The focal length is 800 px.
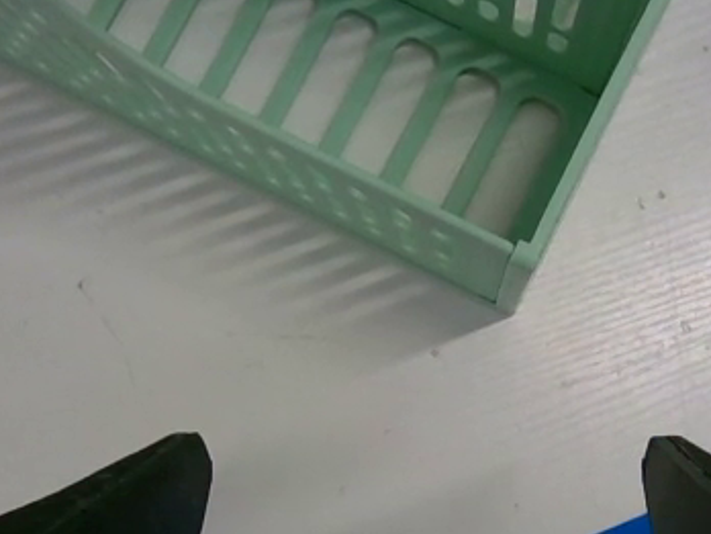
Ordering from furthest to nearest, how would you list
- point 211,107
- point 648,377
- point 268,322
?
point 268,322
point 648,377
point 211,107

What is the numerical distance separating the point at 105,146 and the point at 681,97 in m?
0.20

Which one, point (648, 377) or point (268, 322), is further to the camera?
point (268, 322)

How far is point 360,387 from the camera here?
0.868 feet

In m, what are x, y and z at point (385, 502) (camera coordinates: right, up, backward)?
(0.010, -0.077, -0.256)

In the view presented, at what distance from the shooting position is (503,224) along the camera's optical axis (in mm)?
266

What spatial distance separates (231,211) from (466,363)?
9.5cm

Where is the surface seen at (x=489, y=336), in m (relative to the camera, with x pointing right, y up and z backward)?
(0.045, -0.023, -0.262)

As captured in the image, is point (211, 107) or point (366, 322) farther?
point (366, 322)

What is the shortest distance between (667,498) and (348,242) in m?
0.16

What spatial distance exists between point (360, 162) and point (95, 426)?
0.411 ft

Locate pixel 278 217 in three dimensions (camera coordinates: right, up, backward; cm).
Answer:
(-2.5, 1.6, -27.9)

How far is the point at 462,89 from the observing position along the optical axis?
27.8cm

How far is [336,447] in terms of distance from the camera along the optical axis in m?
0.26

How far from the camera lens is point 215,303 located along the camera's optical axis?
276 millimetres

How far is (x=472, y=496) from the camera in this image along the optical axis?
0.828 feet

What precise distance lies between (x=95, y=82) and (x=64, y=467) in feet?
0.41

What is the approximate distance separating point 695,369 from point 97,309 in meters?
0.20

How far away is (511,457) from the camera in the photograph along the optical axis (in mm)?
253

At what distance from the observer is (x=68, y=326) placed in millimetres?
282

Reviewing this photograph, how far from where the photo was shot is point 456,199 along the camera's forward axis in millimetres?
269

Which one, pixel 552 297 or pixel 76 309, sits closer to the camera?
pixel 552 297

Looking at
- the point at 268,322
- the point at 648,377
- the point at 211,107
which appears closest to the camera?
the point at 211,107
